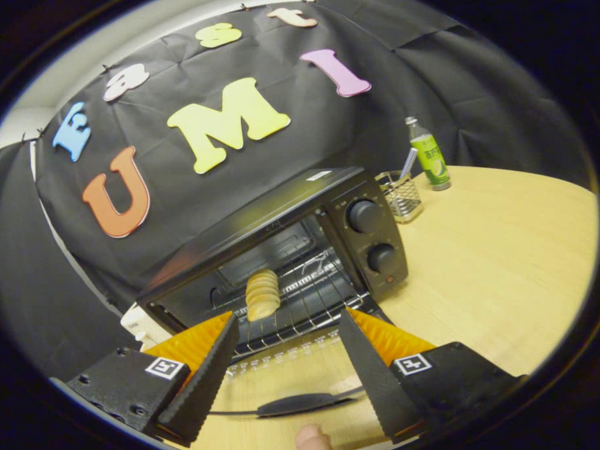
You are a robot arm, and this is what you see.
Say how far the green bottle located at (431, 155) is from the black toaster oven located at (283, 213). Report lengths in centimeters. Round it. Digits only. 40
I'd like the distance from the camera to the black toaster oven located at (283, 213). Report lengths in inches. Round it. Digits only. 8
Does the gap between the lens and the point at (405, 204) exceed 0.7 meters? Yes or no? no
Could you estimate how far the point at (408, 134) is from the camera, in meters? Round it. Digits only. 0.65
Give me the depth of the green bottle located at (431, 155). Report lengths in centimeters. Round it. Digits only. 39
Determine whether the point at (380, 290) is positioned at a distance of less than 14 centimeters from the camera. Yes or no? no
